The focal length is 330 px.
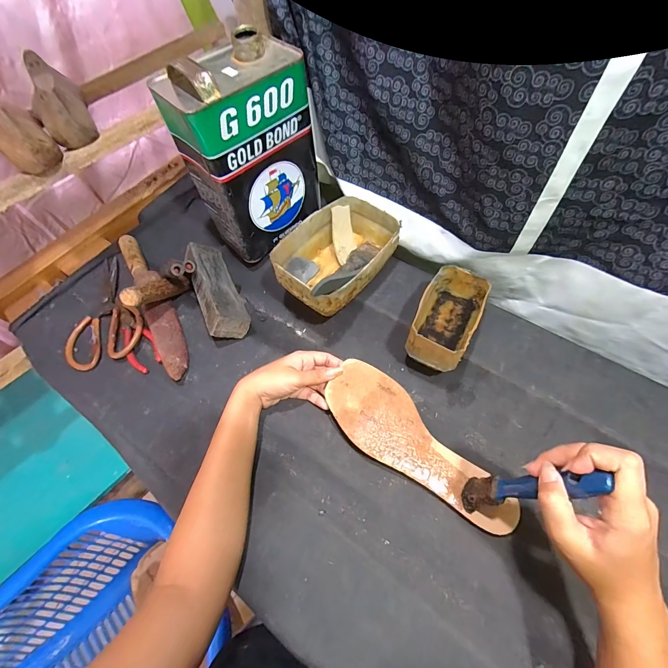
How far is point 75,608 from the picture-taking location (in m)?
0.67

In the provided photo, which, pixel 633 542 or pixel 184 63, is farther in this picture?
pixel 184 63

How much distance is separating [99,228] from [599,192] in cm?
81.0

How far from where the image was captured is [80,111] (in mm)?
423

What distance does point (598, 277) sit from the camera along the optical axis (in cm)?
56.6

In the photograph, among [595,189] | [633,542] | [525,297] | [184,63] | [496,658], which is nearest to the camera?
[633,542]

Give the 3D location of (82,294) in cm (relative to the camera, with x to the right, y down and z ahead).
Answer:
(-40.6, -6.3, 53.9)

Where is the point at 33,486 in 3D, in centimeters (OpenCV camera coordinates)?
(-58.4, 29.6, 64.9)

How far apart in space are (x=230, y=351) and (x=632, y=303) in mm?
657

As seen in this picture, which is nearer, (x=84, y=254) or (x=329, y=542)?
(x=329, y=542)

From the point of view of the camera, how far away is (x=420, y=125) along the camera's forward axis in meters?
0.54

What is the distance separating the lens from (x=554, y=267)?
1.982 feet

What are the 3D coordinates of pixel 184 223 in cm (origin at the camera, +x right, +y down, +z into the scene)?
(-27.1, -20.0, 60.4)

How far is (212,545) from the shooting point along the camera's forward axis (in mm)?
315

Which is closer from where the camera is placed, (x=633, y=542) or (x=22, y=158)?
(x=633, y=542)

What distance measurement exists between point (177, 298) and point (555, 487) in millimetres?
523

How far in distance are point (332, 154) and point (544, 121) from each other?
365mm

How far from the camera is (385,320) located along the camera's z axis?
1.603 feet

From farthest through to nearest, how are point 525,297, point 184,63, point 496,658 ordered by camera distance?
point 525,297, point 184,63, point 496,658

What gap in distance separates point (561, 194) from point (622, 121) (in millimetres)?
99

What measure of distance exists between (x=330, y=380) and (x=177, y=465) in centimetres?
20.9

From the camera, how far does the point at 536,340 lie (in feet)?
1.48

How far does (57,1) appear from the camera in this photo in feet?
2.20
